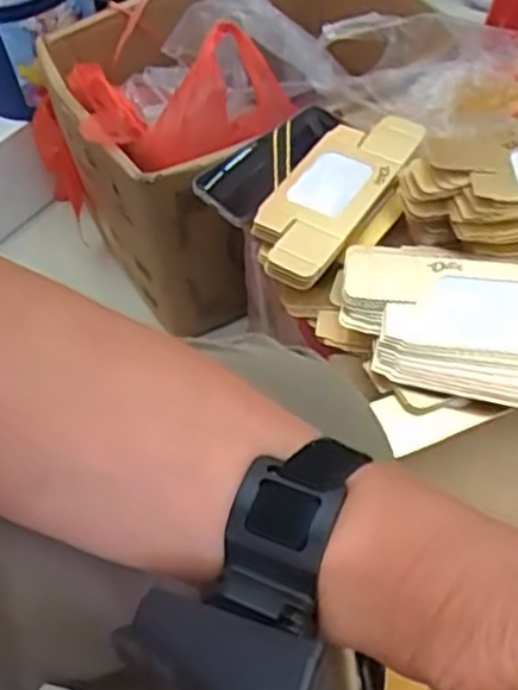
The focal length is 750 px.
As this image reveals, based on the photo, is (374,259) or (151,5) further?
(151,5)

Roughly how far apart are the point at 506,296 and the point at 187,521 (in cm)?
33.5

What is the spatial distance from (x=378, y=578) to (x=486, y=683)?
4.3 cm

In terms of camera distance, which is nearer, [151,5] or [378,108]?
[378,108]

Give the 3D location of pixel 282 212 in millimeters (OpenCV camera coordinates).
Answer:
(20, -111, 619)

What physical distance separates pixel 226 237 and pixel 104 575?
58.9 cm

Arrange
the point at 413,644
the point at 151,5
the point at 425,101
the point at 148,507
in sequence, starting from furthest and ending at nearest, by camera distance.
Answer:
the point at 151,5 → the point at 425,101 → the point at 148,507 → the point at 413,644

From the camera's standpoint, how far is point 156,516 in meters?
0.29

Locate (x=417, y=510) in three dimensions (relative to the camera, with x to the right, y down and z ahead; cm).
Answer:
(5.3, 5.6, 26.1)

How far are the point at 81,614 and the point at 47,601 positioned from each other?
0.058ft

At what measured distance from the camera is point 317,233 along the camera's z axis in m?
0.61

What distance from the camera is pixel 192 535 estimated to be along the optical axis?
0.28 meters

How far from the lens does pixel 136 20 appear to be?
96.8cm

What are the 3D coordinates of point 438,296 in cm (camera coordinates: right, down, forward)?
(12.9, -3.5, 54.3)

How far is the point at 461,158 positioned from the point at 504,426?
22.1 centimetres

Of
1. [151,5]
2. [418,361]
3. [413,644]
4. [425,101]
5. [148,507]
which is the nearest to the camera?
[413,644]

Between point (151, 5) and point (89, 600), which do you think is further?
point (151, 5)

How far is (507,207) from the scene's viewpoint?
570mm

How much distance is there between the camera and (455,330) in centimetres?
52.9

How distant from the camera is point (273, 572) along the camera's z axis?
10.55 inches

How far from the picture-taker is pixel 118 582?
0.34 metres

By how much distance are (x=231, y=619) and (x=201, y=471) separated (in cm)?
5.1

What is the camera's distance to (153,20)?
960mm
